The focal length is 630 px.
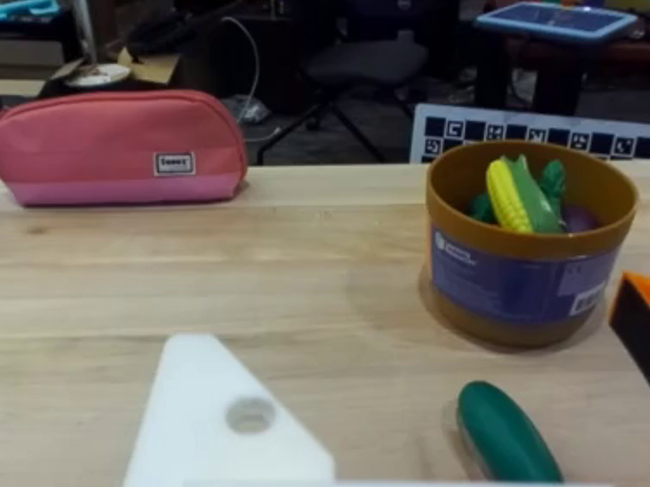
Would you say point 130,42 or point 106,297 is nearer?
point 106,297

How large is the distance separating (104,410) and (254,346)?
0.347 ft

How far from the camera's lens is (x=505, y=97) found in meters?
2.616

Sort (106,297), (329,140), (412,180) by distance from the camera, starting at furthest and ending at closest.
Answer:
(329,140) > (412,180) > (106,297)

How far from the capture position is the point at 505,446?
30.2 centimetres

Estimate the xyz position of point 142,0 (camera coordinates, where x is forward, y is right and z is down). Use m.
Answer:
(3.726, -1.069, -1.424)

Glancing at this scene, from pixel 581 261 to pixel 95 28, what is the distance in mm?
3559

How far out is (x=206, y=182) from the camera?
605mm

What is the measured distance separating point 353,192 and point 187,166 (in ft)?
0.536

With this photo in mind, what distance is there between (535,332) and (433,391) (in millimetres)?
79

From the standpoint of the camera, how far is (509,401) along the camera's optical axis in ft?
1.071

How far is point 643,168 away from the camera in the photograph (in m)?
0.664

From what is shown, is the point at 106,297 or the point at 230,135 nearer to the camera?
the point at 106,297

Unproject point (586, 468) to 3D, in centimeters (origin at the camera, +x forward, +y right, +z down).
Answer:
(34.8, 14.6, 12.6)

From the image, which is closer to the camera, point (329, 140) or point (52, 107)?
point (52, 107)

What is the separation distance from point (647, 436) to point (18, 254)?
498 mm

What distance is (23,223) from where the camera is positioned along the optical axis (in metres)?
0.587

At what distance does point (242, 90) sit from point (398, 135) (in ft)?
3.081

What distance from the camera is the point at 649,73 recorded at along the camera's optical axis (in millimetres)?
3733

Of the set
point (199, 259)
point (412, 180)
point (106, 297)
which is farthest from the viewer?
point (412, 180)

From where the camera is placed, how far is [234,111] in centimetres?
330.2

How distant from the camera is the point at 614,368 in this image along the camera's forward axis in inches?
16.27

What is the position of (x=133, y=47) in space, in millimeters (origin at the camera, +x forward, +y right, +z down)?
(3177, -956, -982)
